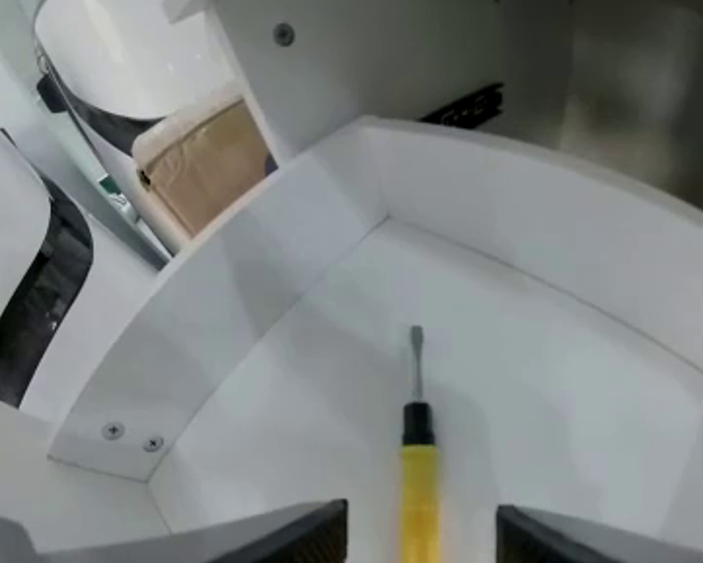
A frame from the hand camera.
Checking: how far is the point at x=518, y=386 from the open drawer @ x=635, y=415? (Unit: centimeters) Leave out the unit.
6.8
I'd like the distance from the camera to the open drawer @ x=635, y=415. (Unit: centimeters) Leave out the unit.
9.4
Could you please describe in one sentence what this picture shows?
A yellow and black screwdriver lies inside a white open drawer, with the tips of a gripper visible at the bottom edge of the view.
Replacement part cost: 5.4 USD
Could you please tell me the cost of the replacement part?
5.4 USD
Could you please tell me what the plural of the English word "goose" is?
Geese
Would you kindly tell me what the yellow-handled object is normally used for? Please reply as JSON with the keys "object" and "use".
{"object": "screwdriver", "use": "tightening and loosening screws"}
